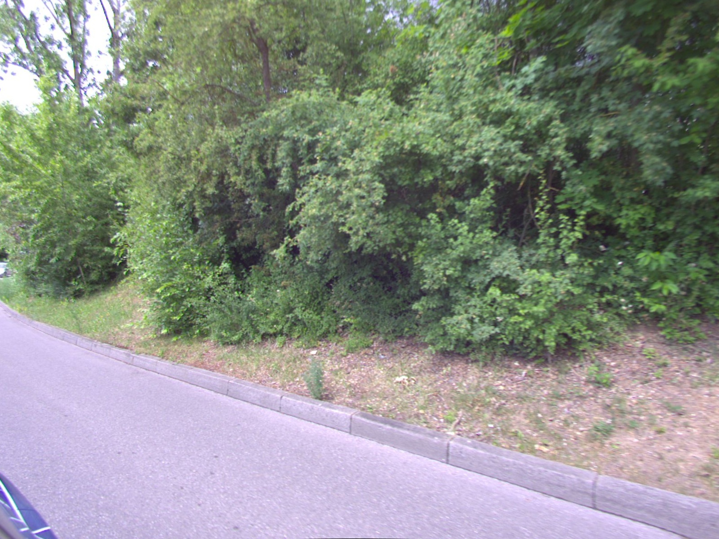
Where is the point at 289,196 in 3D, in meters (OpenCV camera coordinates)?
(-1.14, -1.15, 7.30)

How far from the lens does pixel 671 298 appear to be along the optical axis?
3992 mm

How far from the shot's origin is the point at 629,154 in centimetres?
441

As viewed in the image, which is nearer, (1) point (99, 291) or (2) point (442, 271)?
(2) point (442, 271)

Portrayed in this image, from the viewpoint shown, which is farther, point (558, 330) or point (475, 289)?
point (475, 289)

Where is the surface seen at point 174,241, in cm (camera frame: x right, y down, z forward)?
(-335, -49, 812)

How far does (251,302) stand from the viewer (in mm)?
6579

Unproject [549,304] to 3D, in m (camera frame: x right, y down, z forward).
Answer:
(1.78, 0.32, 4.19)

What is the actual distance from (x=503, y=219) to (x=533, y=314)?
1097 mm

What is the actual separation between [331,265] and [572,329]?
10.8 feet

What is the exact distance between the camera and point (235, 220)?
7131mm

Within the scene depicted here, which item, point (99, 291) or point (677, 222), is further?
point (99, 291)

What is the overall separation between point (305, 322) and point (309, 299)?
1.08 ft

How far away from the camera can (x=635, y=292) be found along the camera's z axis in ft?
14.2

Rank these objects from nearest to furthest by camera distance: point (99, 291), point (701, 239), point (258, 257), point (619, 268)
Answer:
1. point (701, 239)
2. point (619, 268)
3. point (258, 257)
4. point (99, 291)

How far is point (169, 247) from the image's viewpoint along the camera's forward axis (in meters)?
8.18

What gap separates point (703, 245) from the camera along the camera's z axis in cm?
393

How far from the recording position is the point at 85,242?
1447cm

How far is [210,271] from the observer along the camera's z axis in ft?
25.3

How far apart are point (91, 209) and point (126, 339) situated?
7.83 metres

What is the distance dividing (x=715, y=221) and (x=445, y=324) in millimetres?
2526

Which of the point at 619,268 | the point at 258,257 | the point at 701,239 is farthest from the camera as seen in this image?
the point at 258,257

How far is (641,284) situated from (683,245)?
0.47 meters
